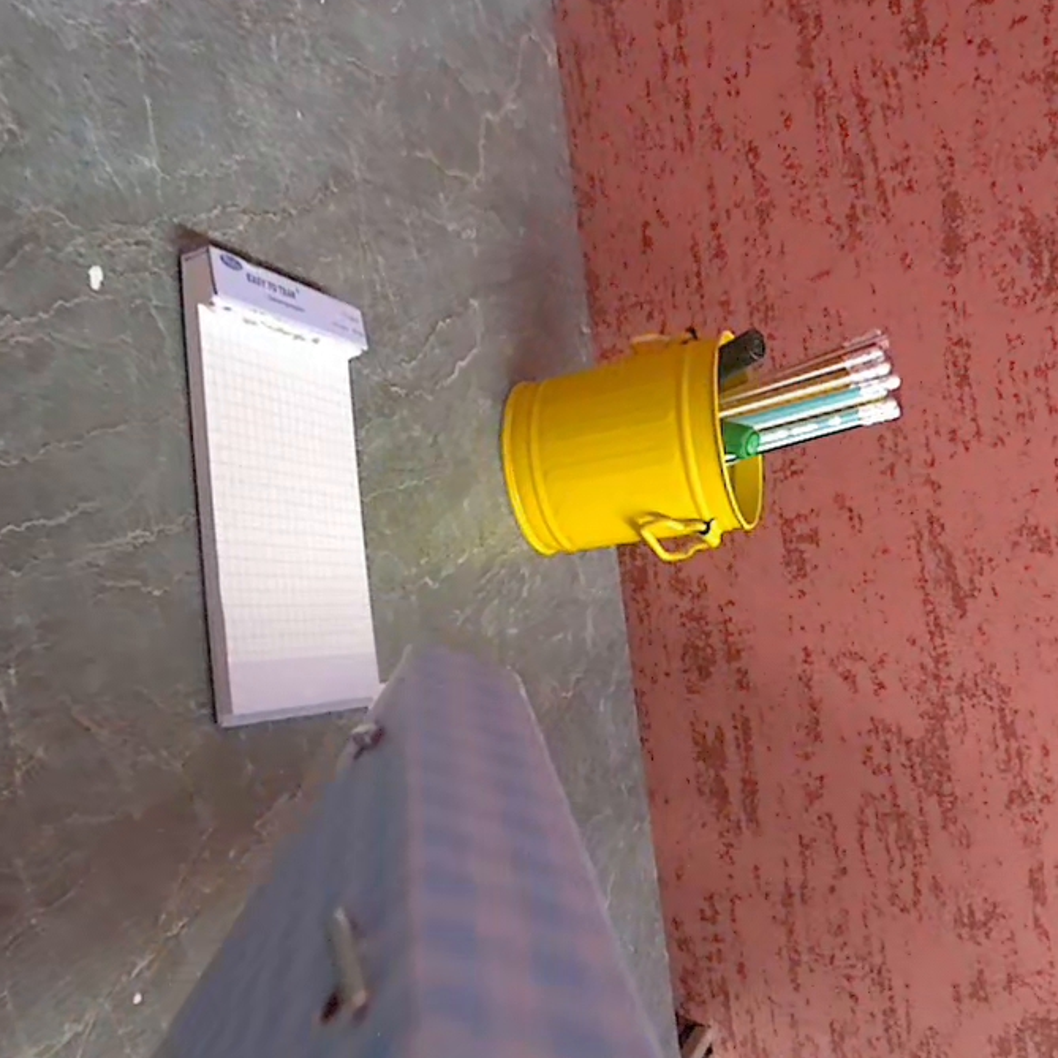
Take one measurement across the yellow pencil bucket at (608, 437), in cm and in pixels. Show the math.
Real size ~ 11.2 cm
Opposite edges: (508, 487), (720, 435)
Size in pixels = sqrt((720 - 508)**2 + (487 - 435)**2) = 218 px
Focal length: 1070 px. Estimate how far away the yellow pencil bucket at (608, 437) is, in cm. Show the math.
Distance = focal length * real size / size in pixels = 1070 * 11.2 / 218 = 55.0 cm
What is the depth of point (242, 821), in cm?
36.0
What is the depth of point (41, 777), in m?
0.29
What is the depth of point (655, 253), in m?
0.76
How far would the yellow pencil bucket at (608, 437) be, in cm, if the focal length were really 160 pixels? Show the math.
Distance = focal length * real size / size in pixels = 160 * 11.2 / 218 = 8.2 cm
